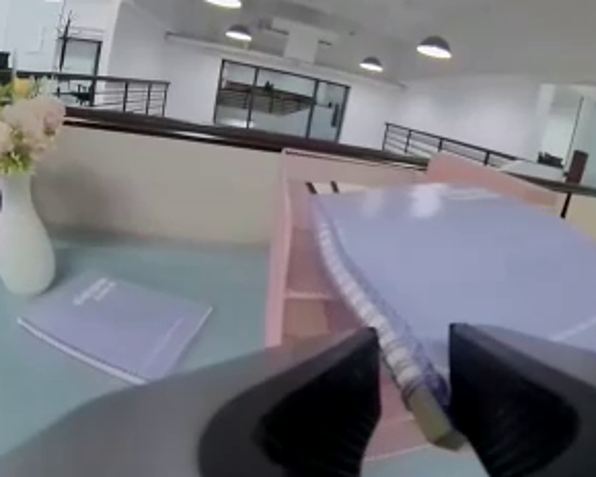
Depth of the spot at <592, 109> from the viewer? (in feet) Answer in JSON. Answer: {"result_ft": 10.4}
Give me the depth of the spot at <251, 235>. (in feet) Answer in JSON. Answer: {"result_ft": 2.6}
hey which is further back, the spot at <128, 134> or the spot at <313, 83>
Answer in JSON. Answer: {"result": "spot at <313, 83>"}
